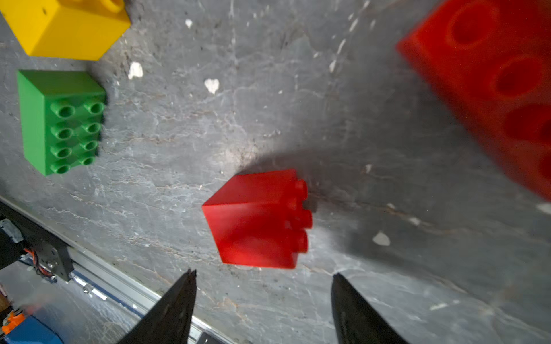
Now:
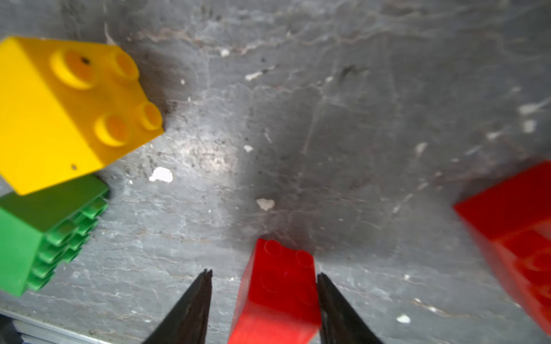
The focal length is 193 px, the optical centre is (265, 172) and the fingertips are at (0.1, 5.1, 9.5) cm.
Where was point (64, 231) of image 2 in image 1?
[64, 106]
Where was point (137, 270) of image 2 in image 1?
[133, 182]
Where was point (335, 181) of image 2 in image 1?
[265, 42]
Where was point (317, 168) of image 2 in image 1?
[246, 29]
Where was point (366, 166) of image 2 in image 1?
[289, 15]
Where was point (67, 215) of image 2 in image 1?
[66, 93]
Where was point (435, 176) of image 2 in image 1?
[364, 9]
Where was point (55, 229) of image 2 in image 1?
[56, 100]
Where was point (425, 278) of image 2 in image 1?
[392, 168]
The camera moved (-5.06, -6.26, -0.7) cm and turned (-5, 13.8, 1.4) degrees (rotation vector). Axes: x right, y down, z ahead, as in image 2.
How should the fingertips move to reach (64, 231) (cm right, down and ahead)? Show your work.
Match in image 1: (64, 106)
Lens distortion: small
Without the rotation = (64, 106) rotated by (5, -13.8, -1.4) degrees = (-86, 63)
Disparity in y = 63 - 231 = -168 px
Pixels from centre = 63 - 172 = -109 px
Depth = (focal length * move down - pixels from centre * move ahead) / disparity = (193 * (-6.26) - (-109) * (-0.7)) / (-168) = (-1208.18 - 76.3) / (-168) = -1284.48 / (-168) = 7.6 cm
Right of the camera = (x - centre x) * depth / focal length = (64 - 265) * 7.6 / 193 = -7.9 cm
Down from the camera = (y - centre y) * depth / focal length = (231 - 172) * 7.6 / 193 = 2.3 cm
Offset = (right, down, depth) - fingertips = (-7.9, 2.3, 7.6) - (0.1, 5.1, 9.5) = (-8.0, -2.8, -1.9) cm
Between the fingers? no
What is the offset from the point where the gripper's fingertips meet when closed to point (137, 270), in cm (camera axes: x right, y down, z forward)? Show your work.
Match in image 1: (133, 182)
Lens distortion: small
Without the rotation = (133, 182) rotated by (5, -13.8, -1.4) degrees = (50, 170)
Disparity in y = 170 - 270 = -100 px
Pixels from centre = 170 - 172 = -2 px
Depth = (focal length * move down - pixels from centre * move ahead) / disparity = (193 * (-6.26) - (-2) * (-0.7)) / (-100) = (-1208.18 - 1.4) / (-100) = -1209.58 / (-100) = 12.1 cm
Right of the camera: about -8.0 cm
Down from the camera: about 5.7 cm
Offset = (right, down, depth) - fingertips = (-8.0, 5.7, 12.1) - (0.1, 5.1, 9.5) = (-8.1, 0.6, 2.6) cm
Between the fingers? no
